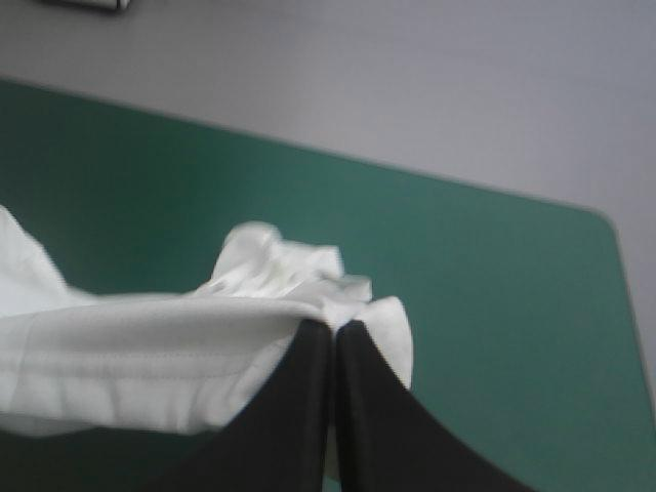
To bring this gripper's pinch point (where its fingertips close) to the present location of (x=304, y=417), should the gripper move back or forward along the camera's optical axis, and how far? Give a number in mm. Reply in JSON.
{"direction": "back", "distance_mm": 44}

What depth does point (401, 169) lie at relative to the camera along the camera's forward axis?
71.8 cm

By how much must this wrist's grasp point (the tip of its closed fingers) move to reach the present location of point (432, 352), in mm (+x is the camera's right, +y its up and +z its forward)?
(113, -109, 430)

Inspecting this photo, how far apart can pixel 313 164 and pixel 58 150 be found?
1.055ft

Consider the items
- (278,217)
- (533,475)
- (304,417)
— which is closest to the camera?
(304,417)

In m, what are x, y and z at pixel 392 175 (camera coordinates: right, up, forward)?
(0.091, 0.065, 0.706)

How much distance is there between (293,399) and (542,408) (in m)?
0.533

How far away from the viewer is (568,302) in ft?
2.039

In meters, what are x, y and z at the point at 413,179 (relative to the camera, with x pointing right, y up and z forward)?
(0.121, 0.059, 0.708)

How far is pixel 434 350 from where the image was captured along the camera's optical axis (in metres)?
0.554

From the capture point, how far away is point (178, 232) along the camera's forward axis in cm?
59.3

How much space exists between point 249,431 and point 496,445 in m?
0.501

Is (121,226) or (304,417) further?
(121,226)

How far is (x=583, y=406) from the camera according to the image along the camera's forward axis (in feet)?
1.777

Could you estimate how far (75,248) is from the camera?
0.560 m

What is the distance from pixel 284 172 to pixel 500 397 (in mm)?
373

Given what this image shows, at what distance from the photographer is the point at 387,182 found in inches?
27.38

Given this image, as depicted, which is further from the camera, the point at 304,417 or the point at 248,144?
the point at 248,144

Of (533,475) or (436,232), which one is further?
(436,232)

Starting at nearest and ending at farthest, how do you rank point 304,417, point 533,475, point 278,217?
1. point 304,417
2. point 533,475
3. point 278,217

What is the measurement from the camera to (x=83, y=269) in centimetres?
54.6

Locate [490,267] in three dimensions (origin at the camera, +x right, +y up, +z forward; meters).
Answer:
(0.204, -0.056, 0.636)

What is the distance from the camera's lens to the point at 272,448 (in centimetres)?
6.9

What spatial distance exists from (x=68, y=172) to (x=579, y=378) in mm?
639

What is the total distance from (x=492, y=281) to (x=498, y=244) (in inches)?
2.40

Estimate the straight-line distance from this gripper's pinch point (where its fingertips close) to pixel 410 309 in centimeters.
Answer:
47.2

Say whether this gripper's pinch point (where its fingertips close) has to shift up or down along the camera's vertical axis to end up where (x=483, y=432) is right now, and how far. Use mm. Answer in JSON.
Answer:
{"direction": "down", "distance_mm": 177}
